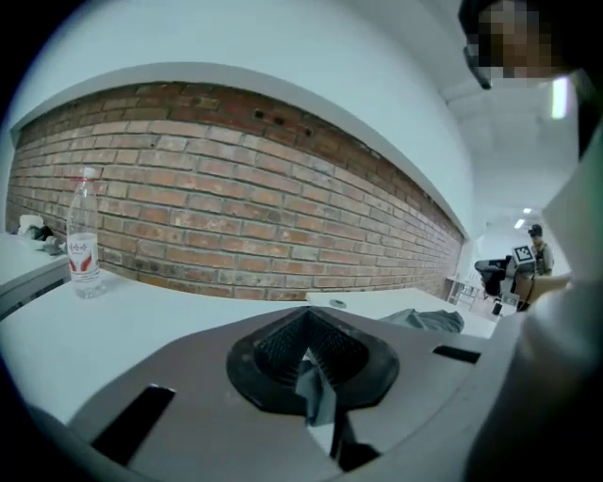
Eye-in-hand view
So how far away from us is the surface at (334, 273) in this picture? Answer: Its depth is about 0.619 meters.
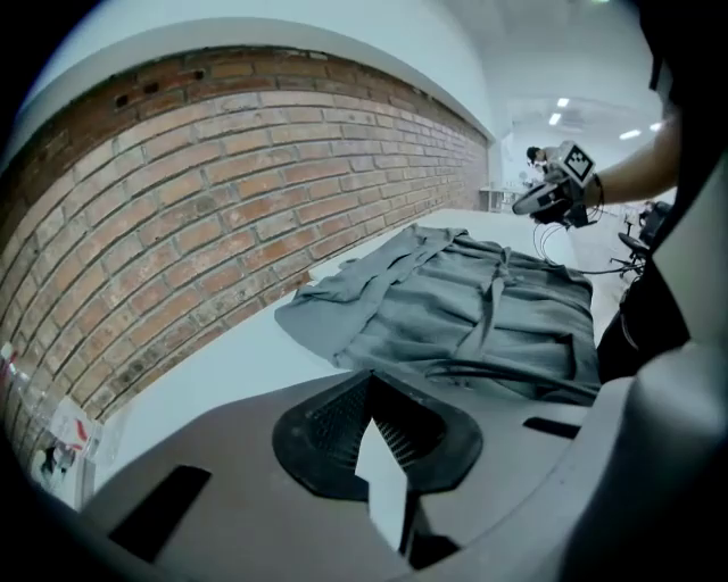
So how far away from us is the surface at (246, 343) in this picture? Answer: Its depth is about 0.285 meters.
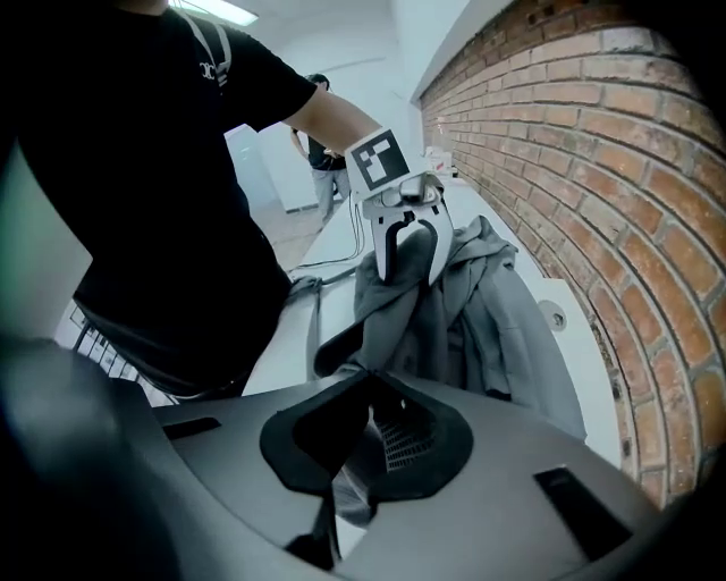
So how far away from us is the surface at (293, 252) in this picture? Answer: Its depth is about 2.037 meters.
